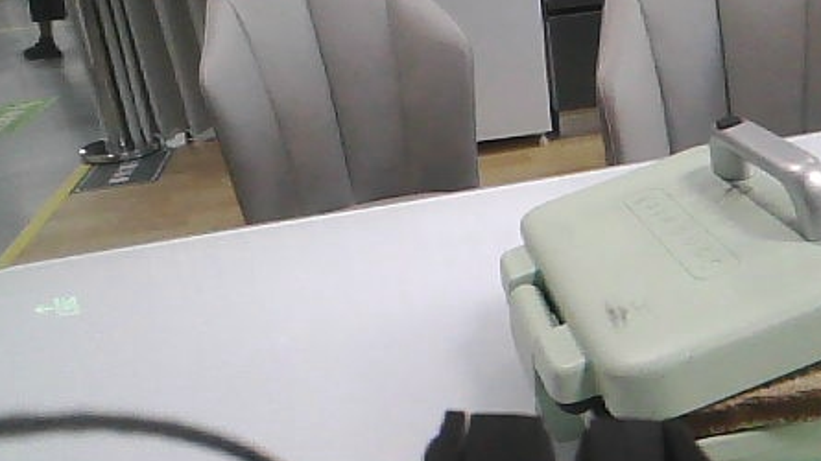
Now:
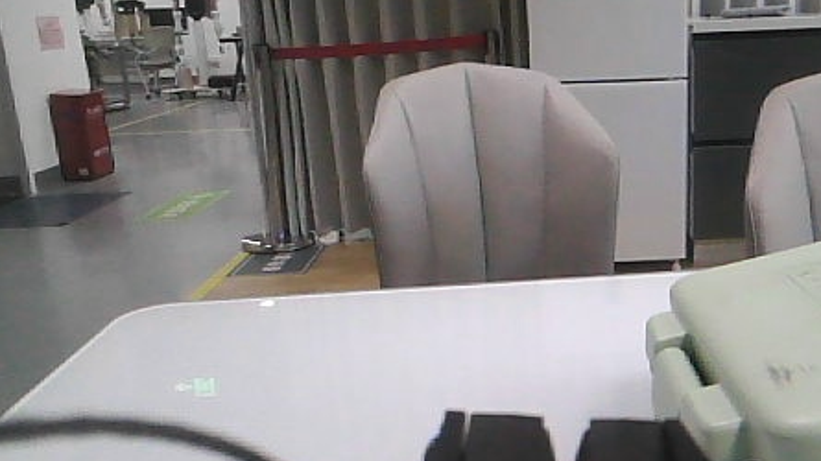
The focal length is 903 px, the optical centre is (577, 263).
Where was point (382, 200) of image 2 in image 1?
[227, 113]
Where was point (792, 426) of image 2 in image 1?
[627, 366]
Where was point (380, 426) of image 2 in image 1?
[255, 380]
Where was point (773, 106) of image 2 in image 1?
out of view
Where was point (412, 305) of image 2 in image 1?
[272, 242]
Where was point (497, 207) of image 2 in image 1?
[351, 108]
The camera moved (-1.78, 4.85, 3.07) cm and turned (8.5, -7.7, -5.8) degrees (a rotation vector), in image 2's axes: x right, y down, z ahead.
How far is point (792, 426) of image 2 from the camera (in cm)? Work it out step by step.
Match in image 1: (627, 366)
Lens distortion: small
Corrected for the turn = (627, 366) rotated by (-8.5, 7.7, 5.8) degrees = (735, 519)
Disparity in y = 519 - 426 = 93 px
Pixels from centre = 519 - 263 = 256 px
Depth = (focal length * move down - pixels from centre * move ahead) / disparity = (903 * 4.85 - 256 * 3.07) / 93 = (4379.55 - 785.92) / 93 = 3593.63 / 93 = 38.6 cm
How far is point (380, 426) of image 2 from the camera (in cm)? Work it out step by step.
Match in image 1: (255, 380)
Lens distortion: small
Corrected for the turn = (255, 380) rotated by (-8.5, 7.7, 5.8) degrees = (363, 485)
Disparity in y = 485 - 426 = 59 px
Pixels from centre = 485 - 263 = 222 px
Depth = (focal length * move down - pixels from centre * move ahead) / disparity = (903 * 4.85 - 222 * 3.07) / 59 = (4379.55 - 681.54) / 59 = 3698.01 / 59 = 62.7 cm
